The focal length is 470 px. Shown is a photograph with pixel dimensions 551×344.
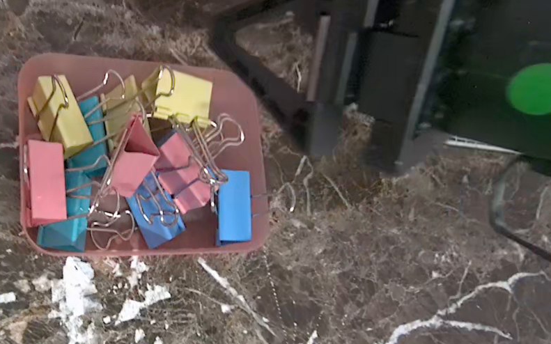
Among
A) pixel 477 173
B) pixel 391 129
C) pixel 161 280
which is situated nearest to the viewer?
pixel 391 129

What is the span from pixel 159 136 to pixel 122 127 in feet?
0.130

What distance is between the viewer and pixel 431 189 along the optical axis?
52.6 centimetres

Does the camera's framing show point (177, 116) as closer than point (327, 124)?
No

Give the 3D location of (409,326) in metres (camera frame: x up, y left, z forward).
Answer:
(-0.132, -0.111, 0.466)

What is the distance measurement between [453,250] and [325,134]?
362 mm

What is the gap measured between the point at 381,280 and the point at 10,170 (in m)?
0.332

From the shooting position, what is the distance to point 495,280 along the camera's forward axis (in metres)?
0.541

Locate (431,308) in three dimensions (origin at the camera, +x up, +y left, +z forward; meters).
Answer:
(-0.120, -0.133, 0.486)

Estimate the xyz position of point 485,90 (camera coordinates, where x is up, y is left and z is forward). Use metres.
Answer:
(0.024, -0.064, 0.189)

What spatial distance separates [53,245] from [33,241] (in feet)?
0.057

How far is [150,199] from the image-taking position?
0.336m

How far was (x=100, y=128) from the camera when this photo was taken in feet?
1.054

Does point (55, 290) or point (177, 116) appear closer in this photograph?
point (55, 290)

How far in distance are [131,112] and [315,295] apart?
0.213 meters

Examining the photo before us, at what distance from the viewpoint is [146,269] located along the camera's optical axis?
13.35 inches

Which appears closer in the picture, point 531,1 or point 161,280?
point 531,1

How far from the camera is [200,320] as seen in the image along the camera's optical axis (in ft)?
1.158

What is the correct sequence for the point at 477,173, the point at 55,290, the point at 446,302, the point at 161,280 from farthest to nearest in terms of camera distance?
the point at 477,173 > the point at 446,302 > the point at 161,280 > the point at 55,290

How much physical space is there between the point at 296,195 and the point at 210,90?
11.9 cm

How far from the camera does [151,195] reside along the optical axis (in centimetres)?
33.6

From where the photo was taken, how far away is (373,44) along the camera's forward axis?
18.0cm

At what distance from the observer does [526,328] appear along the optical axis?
546 mm
